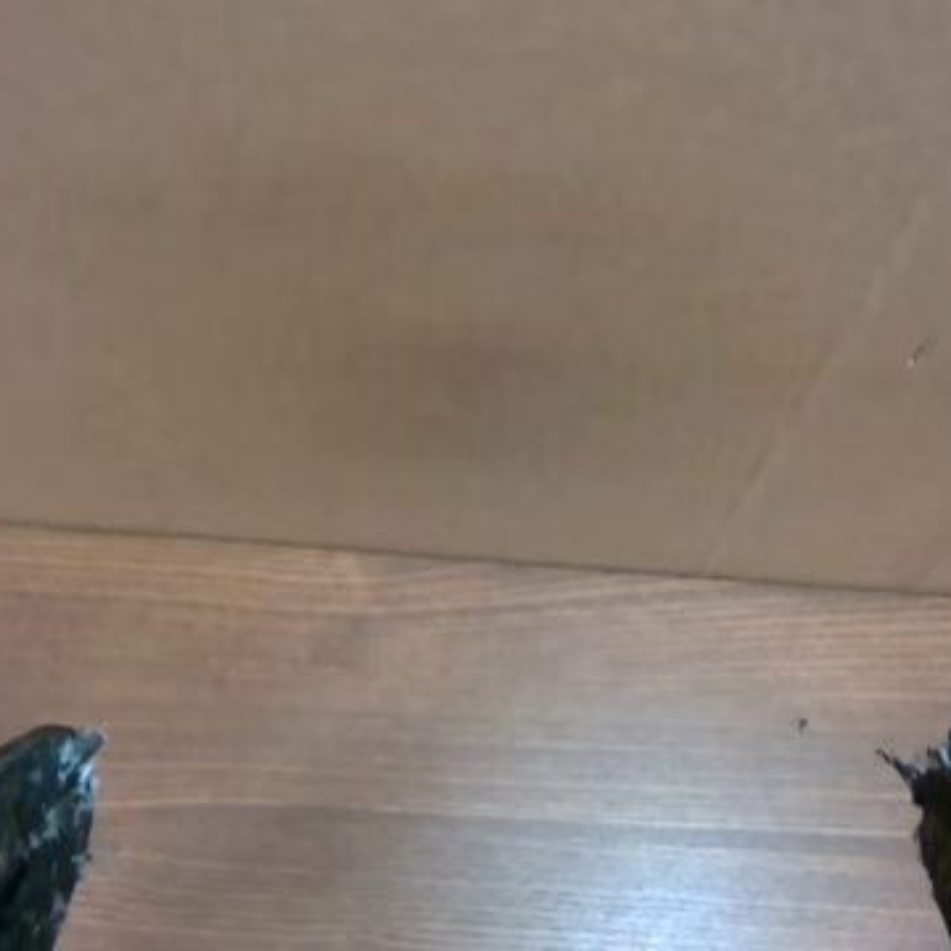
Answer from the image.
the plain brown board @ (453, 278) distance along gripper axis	31.1 centimetres
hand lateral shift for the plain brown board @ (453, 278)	Left by 2.9 centimetres
